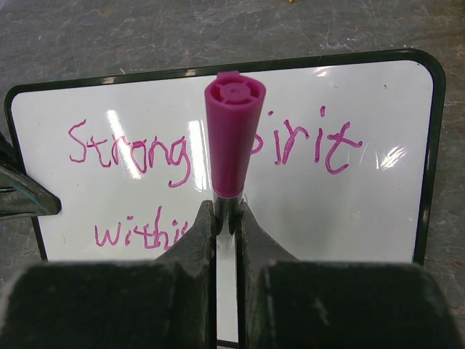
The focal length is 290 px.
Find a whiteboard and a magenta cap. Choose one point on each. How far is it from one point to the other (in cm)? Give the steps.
Whiteboard: at (338, 181), depth ~ 16.9 cm
Magenta cap: at (235, 97), depth ~ 5.8 cm
Offset in the image plane ~ 6.6 cm
Depth offset = 16.9 - 5.8 = 11.1 cm
Distance = sqrt(offset in the image plane**2 + depth offset**2) = sqrt(6.6**2 + 11.1**2) = 12.9 cm
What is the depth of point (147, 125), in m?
0.194
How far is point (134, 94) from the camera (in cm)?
19.1
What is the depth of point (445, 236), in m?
0.238
